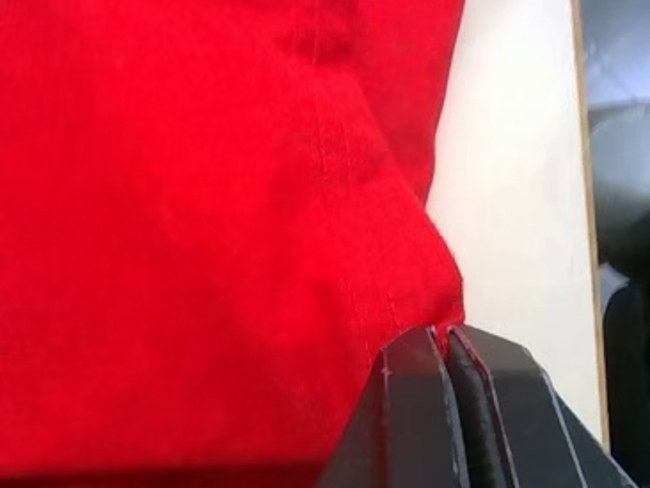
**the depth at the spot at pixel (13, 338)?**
0.112 metres

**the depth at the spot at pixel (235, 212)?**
0.115 metres

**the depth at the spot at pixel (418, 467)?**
0.062 metres

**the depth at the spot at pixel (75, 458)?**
0.100 metres

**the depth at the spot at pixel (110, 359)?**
0.107 metres

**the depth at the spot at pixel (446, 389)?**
0.072 metres

